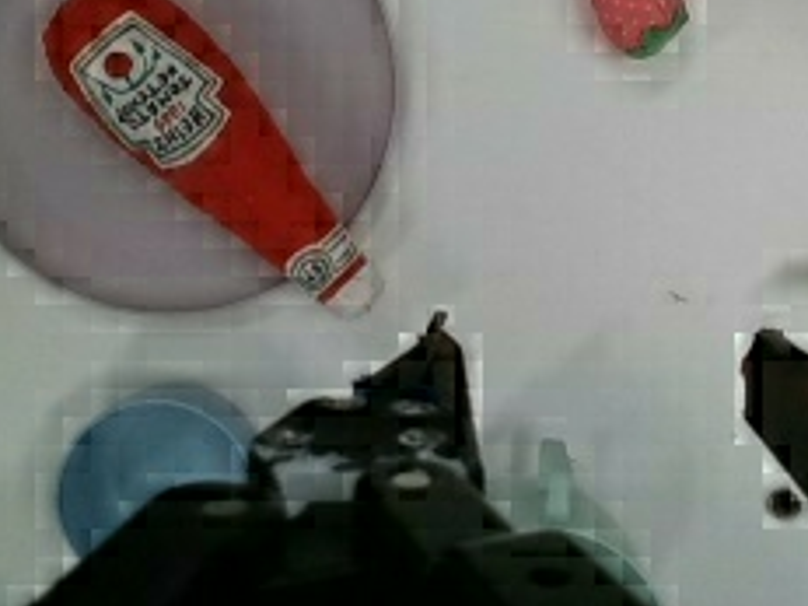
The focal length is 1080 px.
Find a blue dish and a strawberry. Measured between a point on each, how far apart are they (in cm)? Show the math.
Blue dish: at (141, 464), depth ≈ 54.9 cm
Strawberry: at (638, 1), depth ≈ 57.8 cm
Gap in the image plane ≈ 35.2 cm
Depth gap = 57.8 - 54.9 = 2.9 cm
Distance = √(gap in the image plane² + depth gap²) = √(35.2² + 2.9²) = 35.3 cm
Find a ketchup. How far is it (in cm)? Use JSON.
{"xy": [204, 148], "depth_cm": 52.6}
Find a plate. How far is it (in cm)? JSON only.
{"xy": [12, 194], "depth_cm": 56.3}
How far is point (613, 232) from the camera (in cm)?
59.4
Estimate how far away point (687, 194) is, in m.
0.595
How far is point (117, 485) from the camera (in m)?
0.548
